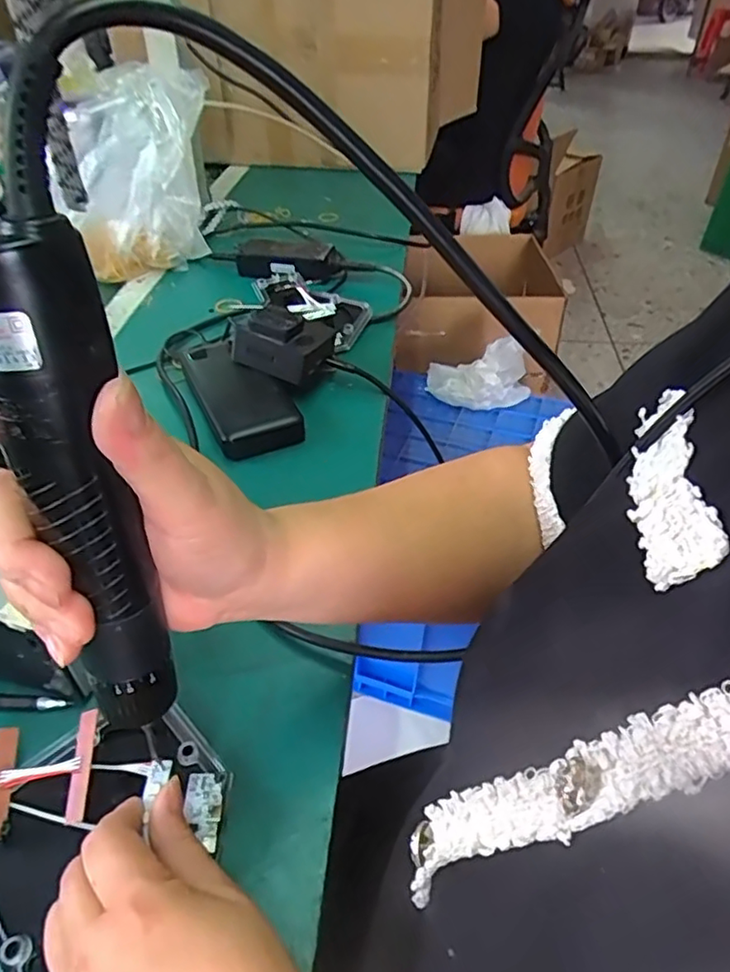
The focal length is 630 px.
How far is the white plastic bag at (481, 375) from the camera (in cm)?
125.1
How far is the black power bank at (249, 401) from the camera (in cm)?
58.9
